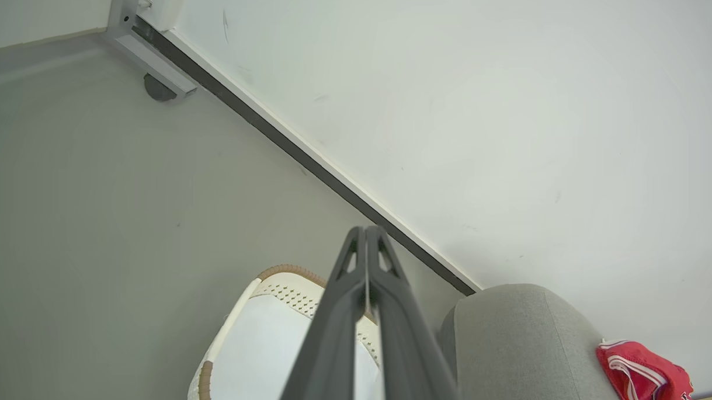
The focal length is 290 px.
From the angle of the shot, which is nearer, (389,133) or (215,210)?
(215,210)

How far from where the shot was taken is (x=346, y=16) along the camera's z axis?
2.004 ft

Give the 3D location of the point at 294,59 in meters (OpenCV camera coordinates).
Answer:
(-0.145, -0.332, 0.683)

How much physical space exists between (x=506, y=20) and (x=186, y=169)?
0.709m

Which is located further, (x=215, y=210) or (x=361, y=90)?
(x=361, y=90)

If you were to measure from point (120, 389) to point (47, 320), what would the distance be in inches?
5.02

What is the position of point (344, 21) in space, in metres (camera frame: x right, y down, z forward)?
(-0.024, -0.380, 0.618)

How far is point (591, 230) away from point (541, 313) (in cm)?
36.9

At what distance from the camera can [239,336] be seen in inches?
16.36

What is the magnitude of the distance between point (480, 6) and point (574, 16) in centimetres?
17.7

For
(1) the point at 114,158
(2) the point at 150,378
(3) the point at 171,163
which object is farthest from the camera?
(3) the point at 171,163

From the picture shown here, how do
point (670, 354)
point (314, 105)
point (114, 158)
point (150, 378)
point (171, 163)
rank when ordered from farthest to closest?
point (670, 354), point (314, 105), point (171, 163), point (114, 158), point (150, 378)

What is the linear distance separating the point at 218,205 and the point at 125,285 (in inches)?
8.73

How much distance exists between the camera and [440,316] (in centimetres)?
85.6

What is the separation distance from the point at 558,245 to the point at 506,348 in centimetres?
43.1

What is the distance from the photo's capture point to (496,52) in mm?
592

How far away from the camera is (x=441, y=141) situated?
722mm

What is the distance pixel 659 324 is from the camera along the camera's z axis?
0.907 metres

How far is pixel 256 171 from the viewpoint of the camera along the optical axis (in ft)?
2.345

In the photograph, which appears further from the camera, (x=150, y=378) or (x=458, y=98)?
(x=458, y=98)

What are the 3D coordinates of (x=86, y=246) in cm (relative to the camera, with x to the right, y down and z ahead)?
(-40.2, 6.8, 41.1)

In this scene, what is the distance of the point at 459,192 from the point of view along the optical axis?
2.601 ft

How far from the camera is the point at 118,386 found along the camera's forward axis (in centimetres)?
34.7
